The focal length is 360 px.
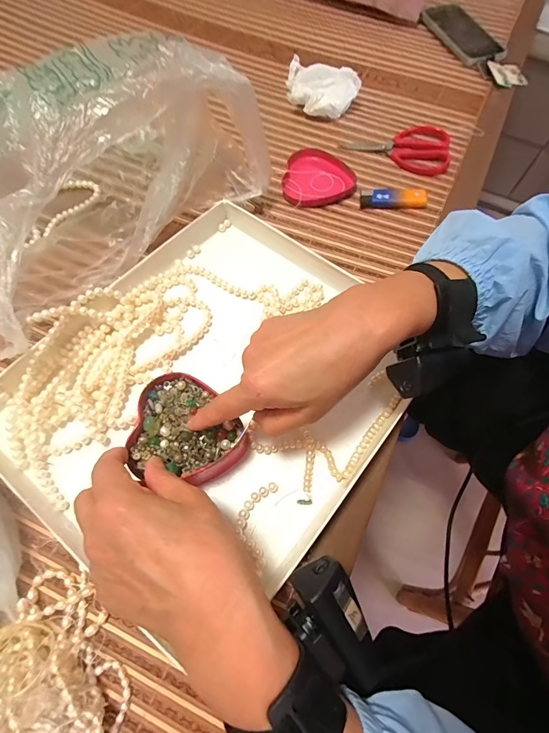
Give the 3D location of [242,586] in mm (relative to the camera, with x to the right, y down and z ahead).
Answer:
(-16, 113, 178)

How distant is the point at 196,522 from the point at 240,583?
0.040 m

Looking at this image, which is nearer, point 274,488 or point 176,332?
point 274,488

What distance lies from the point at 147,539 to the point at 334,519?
0.535 ft

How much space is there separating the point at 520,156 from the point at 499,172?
0.058 meters

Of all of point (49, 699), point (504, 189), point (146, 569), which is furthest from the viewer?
point (504, 189)

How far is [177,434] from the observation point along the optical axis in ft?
0.956

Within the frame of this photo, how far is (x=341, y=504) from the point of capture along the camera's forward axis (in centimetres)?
29.6

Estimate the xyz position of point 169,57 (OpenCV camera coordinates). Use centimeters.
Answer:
(-9.1, -27.0, 33.2)

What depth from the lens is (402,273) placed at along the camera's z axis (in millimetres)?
263

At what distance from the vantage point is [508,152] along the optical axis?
0.978 metres

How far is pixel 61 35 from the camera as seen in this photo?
0.649m

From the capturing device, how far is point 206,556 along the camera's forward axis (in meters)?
0.183

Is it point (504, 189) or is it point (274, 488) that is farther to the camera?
point (504, 189)

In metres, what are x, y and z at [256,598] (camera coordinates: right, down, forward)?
(-0.009, 0.119, 0.177)

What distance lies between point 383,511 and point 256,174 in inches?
26.14

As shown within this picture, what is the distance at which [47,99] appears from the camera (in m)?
0.302

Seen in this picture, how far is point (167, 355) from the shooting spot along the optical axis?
0.346 meters

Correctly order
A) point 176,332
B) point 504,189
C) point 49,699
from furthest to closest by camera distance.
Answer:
point 504,189 → point 176,332 → point 49,699

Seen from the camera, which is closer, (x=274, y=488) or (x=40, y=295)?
(x=274, y=488)

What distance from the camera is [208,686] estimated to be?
0.538 ft

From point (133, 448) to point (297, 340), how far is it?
0.514 feet

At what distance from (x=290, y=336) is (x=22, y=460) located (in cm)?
26.1
